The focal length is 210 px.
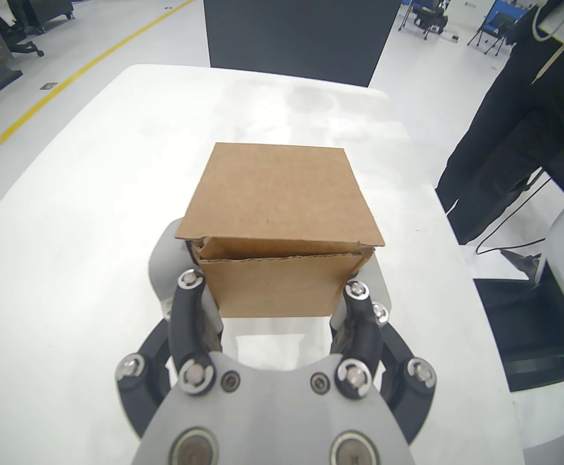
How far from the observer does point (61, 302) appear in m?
0.185

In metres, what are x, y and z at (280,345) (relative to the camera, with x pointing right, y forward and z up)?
(0.005, 0.185, -0.097)

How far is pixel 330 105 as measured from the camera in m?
0.415

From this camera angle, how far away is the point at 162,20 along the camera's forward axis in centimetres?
279.7

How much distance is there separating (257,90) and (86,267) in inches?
16.60

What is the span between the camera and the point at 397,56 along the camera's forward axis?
9.291 feet

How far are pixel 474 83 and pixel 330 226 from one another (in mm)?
4352

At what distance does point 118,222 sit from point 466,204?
3.782 feet

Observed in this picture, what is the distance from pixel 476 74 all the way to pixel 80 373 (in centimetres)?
502.9

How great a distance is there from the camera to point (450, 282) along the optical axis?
9.06 inches

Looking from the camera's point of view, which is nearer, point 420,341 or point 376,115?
point 420,341

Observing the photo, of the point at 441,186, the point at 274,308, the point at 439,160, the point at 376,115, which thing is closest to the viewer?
the point at 274,308

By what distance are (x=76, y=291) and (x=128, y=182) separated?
0.144 metres

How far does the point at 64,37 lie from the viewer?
2336mm

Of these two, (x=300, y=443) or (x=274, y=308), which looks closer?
(x=300, y=443)

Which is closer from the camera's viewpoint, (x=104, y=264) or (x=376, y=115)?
(x=104, y=264)

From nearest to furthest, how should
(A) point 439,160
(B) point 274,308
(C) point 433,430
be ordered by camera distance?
(B) point 274,308 < (C) point 433,430 < (A) point 439,160

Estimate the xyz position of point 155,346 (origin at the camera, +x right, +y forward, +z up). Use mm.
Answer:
(-47, 80, -43)

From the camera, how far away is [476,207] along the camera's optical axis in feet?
2.631

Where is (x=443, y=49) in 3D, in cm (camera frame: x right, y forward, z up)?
(308.5, 346.7, 341.9)

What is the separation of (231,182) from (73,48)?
12.304 ft

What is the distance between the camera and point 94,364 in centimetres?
16.3

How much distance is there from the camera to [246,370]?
6.0 centimetres
